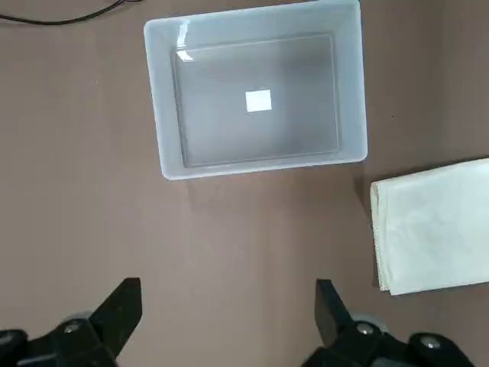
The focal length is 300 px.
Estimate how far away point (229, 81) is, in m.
0.550
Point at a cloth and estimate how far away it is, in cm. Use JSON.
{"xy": [430, 214], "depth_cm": 55.8}
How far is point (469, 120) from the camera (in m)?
0.547
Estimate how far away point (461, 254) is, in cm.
56.4
